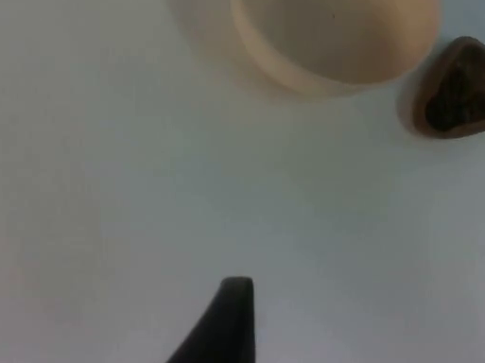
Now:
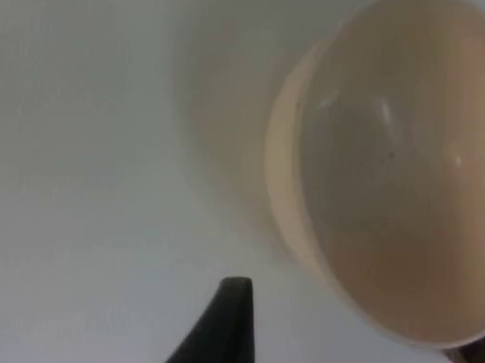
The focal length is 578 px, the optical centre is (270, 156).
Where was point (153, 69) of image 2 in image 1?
[160, 11]
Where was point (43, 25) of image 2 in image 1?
[90, 5]
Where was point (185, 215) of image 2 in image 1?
[211, 87]
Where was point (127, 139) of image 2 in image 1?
[159, 53]
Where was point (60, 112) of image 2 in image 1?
[117, 48]
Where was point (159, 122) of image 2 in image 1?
[175, 39]
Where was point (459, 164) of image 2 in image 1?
[379, 2]
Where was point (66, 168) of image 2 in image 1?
[131, 77]
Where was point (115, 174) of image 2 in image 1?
[160, 74]
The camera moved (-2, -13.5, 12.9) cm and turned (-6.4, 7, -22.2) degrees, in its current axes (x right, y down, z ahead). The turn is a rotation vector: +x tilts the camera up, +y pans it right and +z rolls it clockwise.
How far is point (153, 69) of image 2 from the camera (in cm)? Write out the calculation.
Match in image 1: (160, 11)
Lens distortion: small
Corrected for the turn = (160, 11) rotated by (6.4, -7, 22.2) degrees = (162, -111)
Disparity in y = -111 − 69 = -180 px
Pixels from centre = -111 − 156 = -267 px
Depth = (focal length × move down − pixels from centre × move ahead) ÷ disparity = (578 × (-13.5) − (-267) × 12.9) ÷ (-180) = (-7803 − (-3444.3)) ÷ (-180) = -4358.7 ÷ (-180) = 24.2 cm
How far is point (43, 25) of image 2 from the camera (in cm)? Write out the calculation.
Match in image 1: (90, 5)
Lens distortion: small
Corrected for the turn = (90, 5) rotated by (6.4, -7, 22.2) degrees = (92, -150)
Disparity in y = -150 − 25 = -175 px
Pixels from centre = -150 − 156 = -306 px
Depth = (focal length × move down − pixels from centre × move ahead) ÷ disparity = (578 × (-13.5) − (-306) × 12.9) ÷ (-175) = (-7803 − (-3947.4)) ÷ (-175) = -3855.6 ÷ (-175) = 22.0 cm
